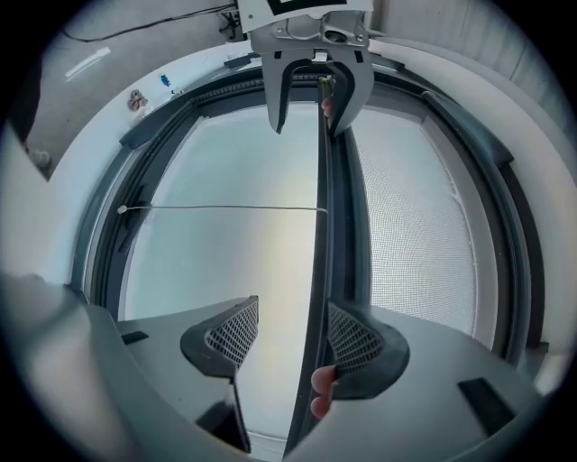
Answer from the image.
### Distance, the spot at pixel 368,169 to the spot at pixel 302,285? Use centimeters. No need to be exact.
Straight line: 23 cm.

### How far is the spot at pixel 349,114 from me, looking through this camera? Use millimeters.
About 119 mm from the camera.

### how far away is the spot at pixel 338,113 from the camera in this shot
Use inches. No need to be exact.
Estimated at 5 in.

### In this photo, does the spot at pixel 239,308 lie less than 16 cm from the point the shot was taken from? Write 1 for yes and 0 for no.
1

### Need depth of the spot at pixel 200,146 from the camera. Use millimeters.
Roughly 298 mm.

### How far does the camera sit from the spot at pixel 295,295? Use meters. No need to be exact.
Depth: 0.17 m.

